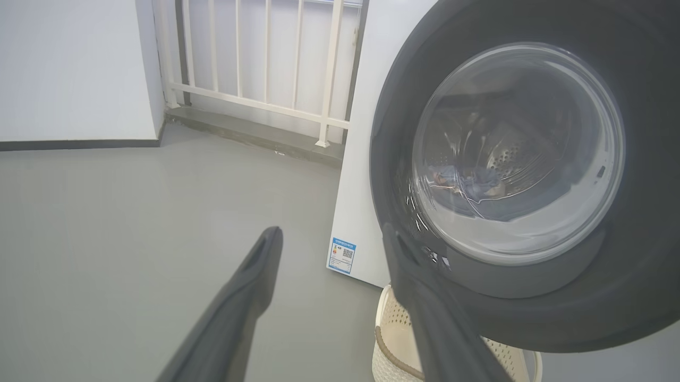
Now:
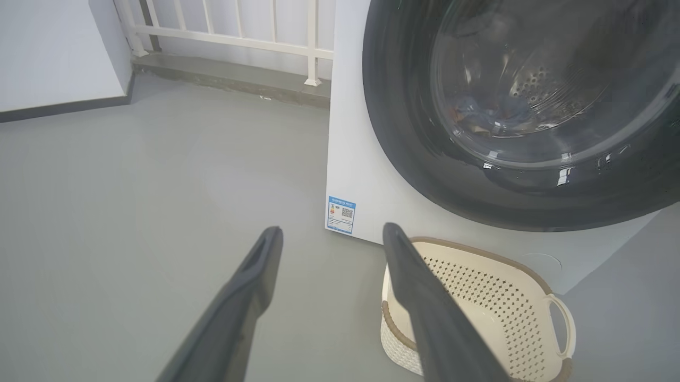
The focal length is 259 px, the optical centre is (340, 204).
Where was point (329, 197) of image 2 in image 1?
[333, 239]
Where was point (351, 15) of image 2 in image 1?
[366, 103]
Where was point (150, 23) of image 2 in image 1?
[186, 82]
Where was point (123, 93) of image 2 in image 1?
[155, 137]
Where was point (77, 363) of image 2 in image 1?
[88, 368]
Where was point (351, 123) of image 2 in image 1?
[359, 178]
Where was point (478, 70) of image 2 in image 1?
[459, 146]
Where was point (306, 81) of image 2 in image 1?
[316, 143]
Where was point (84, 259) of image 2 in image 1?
[104, 275]
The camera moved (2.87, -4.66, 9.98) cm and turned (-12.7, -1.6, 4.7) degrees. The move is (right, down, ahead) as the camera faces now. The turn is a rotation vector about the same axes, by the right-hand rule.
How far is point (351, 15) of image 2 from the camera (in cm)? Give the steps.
Match in image 1: (366, 103)
Lens distortion: small
With the camera's turn undone = (366, 103) rotated by (12.7, 1.6, -4.7) degrees = (365, 26)
Disparity in x = 365 − 351 = 14 px
Pixels from centre = 365 − 340 = 25 px
Depth = (focal length × move right − pixels from centre × move ahead) / disparity = (259 × 2.87 − 25 × 9.98) / 14 = (743.33 − 249.5) / 14 = 493.83 / 14 = 35.3 cm
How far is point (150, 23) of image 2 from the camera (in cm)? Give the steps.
Match in image 1: (186, 82)
Lens distortion: too large to triangulate
Depth ≈ 135.0 cm
